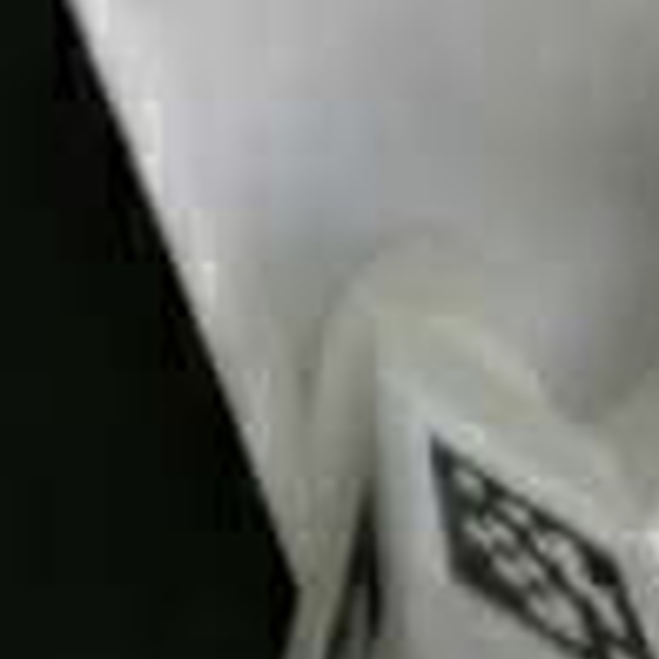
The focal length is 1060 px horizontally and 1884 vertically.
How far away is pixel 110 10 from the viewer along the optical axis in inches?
4.82

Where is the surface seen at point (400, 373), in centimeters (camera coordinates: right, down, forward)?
(0.7, 0.3, 11.1)

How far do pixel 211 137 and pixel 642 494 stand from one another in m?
0.066

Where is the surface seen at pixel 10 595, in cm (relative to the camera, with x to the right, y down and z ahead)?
(-4.8, 2.2, 16.1)

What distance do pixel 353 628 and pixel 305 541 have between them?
0.038m

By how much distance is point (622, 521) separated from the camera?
0.372 feet

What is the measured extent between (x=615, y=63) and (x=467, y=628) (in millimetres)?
83

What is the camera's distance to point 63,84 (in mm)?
150

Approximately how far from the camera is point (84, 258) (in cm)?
15.4

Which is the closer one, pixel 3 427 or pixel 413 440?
pixel 413 440

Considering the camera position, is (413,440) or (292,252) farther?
(292,252)

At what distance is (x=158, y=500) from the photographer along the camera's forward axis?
0.523 ft

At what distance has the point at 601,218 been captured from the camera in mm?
152

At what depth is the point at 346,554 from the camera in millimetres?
108

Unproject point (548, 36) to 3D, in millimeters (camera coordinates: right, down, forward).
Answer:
(31, -23, 148)

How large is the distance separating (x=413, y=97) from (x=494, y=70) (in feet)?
0.038

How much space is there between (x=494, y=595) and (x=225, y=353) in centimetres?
5.3

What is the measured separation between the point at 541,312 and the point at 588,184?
1.2 cm

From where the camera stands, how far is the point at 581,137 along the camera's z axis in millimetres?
150

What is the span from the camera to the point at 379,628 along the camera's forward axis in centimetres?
8.4
